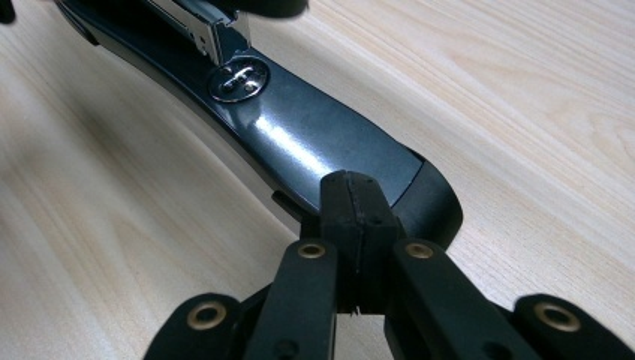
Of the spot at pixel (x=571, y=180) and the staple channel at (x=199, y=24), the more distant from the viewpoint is the spot at pixel (x=571, y=180).
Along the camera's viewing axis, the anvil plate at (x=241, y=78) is 139mm out.
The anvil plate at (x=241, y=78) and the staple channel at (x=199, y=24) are 28mm apart.
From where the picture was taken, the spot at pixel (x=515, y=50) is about 184mm away.
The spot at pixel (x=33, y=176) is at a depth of 130mm.
